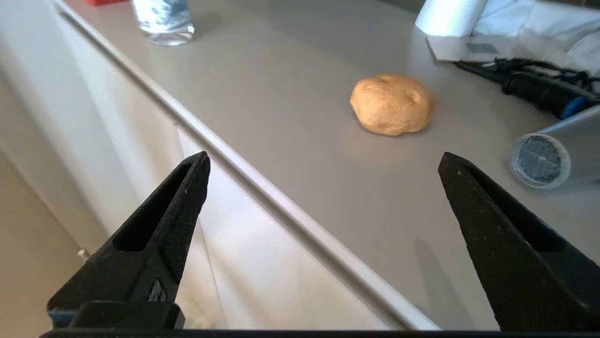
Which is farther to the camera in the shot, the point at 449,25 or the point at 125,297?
the point at 449,25

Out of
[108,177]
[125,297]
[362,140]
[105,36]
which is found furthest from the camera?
[108,177]

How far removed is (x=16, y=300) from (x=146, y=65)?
1.067m

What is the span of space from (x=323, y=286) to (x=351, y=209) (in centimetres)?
8.4

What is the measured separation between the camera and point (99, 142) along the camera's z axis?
0.875 metres

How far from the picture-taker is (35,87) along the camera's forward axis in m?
0.737

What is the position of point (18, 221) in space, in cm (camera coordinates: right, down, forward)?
(-80.7, 15.2, 88.0)

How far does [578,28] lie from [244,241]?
1.805ft

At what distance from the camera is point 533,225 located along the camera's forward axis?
0.273 feet

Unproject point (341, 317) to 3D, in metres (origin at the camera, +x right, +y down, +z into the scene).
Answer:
(0.039, 0.137, 0.281)

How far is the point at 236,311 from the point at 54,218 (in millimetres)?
732

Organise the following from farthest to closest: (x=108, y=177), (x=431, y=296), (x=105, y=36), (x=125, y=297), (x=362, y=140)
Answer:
(x=108, y=177), (x=105, y=36), (x=362, y=140), (x=431, y=296), (x=125, y=297)

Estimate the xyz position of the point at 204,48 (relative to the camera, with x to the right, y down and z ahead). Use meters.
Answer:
(-0.133, -0.169, 0.429)

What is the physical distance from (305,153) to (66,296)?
232 mm

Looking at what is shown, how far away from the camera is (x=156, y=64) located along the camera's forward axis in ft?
1.263

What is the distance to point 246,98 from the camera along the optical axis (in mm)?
345

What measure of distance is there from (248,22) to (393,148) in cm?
35.6

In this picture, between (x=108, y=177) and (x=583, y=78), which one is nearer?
(x=583, y=78)

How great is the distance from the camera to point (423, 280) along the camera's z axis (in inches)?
8.12

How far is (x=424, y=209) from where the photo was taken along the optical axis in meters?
0.249

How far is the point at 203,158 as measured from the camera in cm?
11.6

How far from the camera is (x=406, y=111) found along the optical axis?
11.57 inches

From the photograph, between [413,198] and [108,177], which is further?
[108,177]
